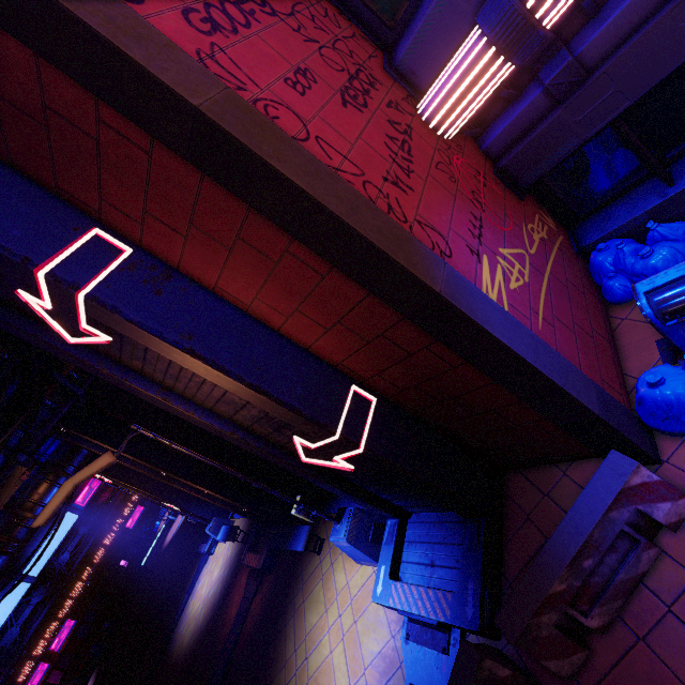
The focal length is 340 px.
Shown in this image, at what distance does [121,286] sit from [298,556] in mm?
9808

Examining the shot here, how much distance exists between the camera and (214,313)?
14.6 ft

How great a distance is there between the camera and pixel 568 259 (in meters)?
6.14

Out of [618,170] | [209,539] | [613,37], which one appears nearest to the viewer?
[613,37]

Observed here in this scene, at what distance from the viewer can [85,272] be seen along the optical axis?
12.6 feet

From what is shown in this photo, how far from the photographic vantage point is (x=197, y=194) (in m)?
3.43

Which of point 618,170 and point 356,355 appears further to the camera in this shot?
point 618,170

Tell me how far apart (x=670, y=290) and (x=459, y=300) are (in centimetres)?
301

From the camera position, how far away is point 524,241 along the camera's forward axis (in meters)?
5.39

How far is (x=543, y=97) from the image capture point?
527 centimetres

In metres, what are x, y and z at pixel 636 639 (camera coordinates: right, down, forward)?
(3.14, 3.18, 3.66)

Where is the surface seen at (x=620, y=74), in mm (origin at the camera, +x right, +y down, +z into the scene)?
(3763, -3633, 4641)

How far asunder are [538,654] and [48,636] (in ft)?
170

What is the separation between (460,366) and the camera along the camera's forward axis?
428 cm

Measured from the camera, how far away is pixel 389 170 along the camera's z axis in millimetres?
4043

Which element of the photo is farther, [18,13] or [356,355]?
[356,355]

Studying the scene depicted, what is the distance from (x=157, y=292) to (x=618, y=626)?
258 inches

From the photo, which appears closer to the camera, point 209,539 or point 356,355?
point 356,355

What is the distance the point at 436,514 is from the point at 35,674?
51.0 m

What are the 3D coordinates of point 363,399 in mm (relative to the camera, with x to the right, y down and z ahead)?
(314, 861, 5148)

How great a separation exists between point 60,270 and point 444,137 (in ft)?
18.1

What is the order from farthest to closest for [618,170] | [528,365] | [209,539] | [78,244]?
1. [209,539]
2. [618,170]
3. [78,244]
4. [528,365]

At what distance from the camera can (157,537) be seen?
39.6 meters
